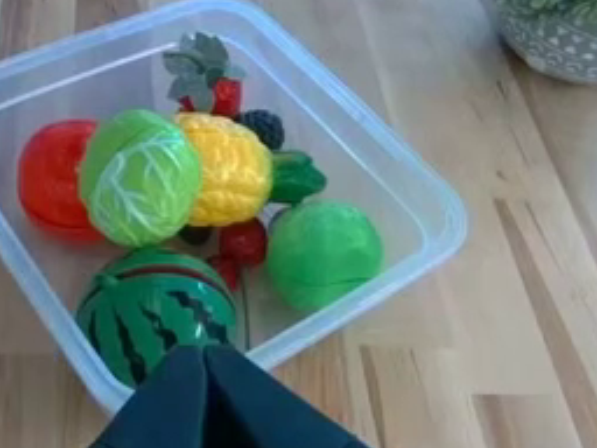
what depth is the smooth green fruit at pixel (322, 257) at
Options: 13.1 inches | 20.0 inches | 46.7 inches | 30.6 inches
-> 13.1 inches
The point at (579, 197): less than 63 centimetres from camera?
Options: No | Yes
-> Yes
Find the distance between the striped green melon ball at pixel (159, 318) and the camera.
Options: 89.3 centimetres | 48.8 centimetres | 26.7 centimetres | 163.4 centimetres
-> 26.7 centimetres
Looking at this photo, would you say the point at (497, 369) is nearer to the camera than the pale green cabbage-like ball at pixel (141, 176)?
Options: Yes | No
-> No
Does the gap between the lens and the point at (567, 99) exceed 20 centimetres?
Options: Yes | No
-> Yes
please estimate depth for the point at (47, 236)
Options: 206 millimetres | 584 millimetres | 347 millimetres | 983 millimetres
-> 347 millimetres
